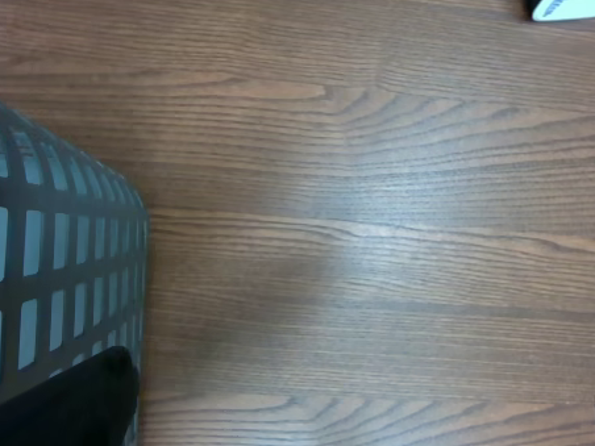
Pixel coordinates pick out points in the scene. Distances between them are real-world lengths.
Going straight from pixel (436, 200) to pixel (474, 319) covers 118 millimetres.
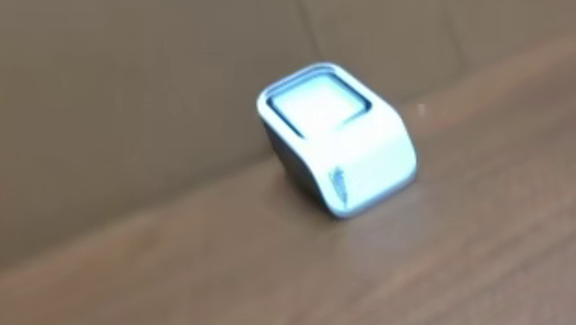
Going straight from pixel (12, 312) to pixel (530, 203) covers 458 millimetres.
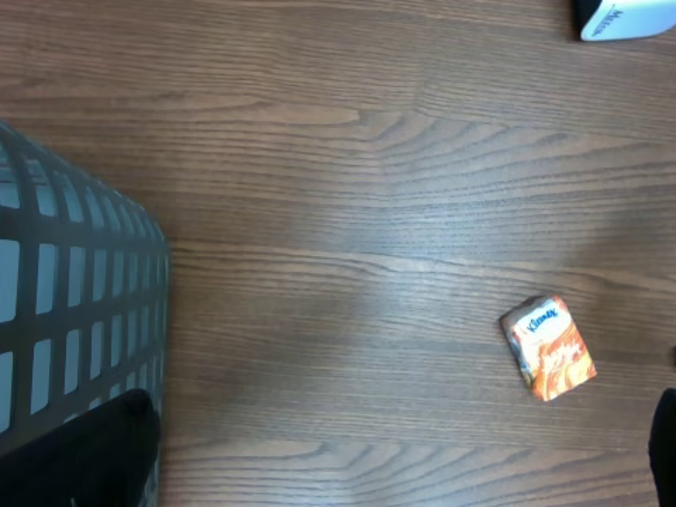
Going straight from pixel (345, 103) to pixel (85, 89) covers 215 millimetres.
